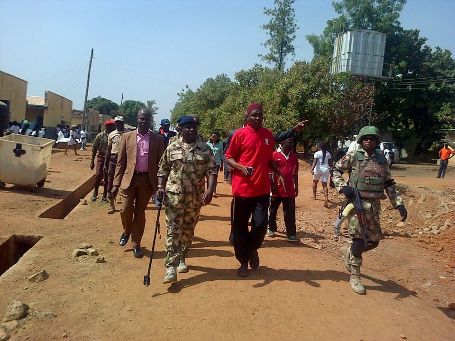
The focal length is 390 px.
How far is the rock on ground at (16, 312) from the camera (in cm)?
331.4
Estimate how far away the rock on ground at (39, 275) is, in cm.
411.7
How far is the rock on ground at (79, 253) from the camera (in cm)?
494.1
